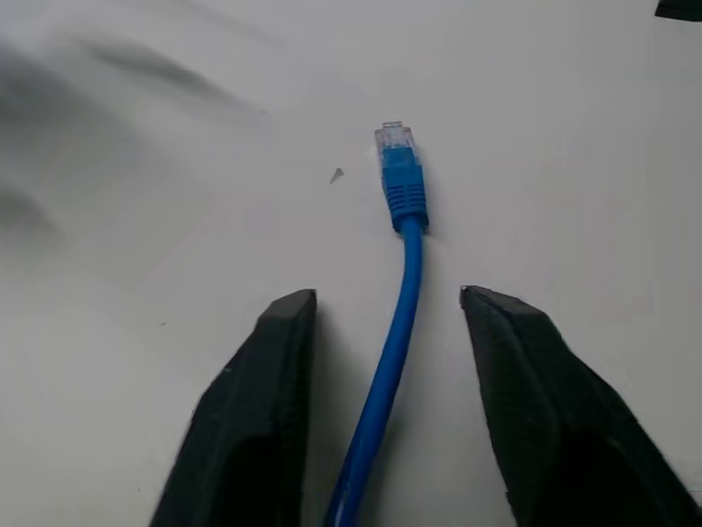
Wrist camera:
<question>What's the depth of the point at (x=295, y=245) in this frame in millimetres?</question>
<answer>Approximately 122 mm</answer>
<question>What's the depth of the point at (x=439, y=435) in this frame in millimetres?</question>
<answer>Approximately 87 mm</answer>
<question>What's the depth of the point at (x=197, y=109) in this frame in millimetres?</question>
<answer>Approximately 165 mm</answer>
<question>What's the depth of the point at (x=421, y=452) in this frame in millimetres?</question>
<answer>Approximately 85 mm</answer>
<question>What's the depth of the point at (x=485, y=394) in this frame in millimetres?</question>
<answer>Approximately 85 mm</answer>
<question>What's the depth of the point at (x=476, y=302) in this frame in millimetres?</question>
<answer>Approximately 92 mm</answer>
